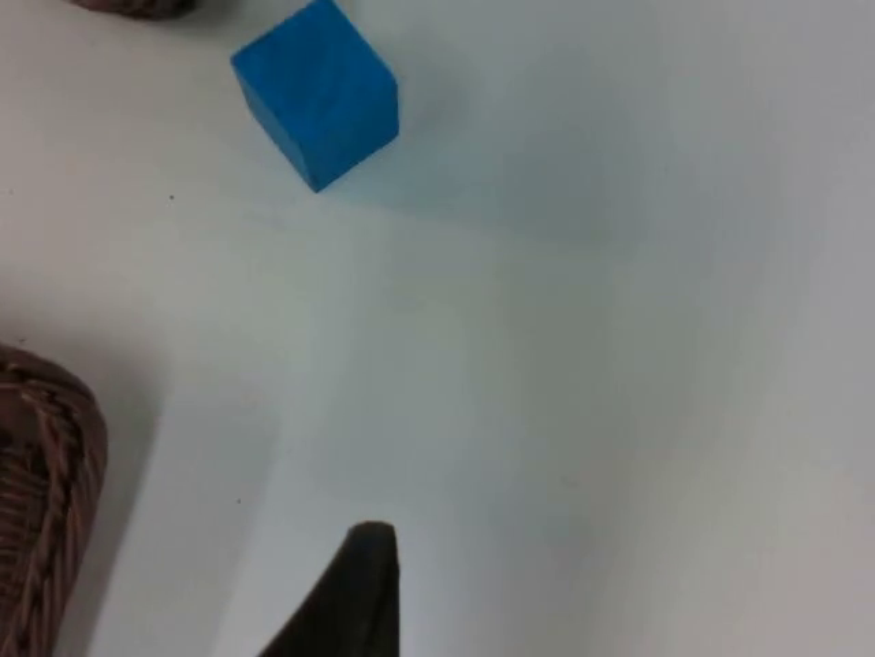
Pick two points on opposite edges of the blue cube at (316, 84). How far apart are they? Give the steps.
Physical span ≈ 6.5 cm
Edge pixels: (276, 28), (367, 157)
Span in the image = sqrt((367 - 276)^2 + (157 - 28)^2) = 158 px
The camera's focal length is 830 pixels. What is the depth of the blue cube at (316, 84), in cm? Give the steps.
Distance from the camera = focal length * physical span / span in the image = 830 * 6.5 / 158 = 34.1 cm
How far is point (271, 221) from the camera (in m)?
0.38
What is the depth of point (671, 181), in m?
0.39
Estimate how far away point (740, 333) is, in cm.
37.1
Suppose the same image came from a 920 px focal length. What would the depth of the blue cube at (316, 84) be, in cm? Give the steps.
Distance from the camera = focal length * physical span / span in the image = 920 * 6.5 / 158 = 37.8 cm
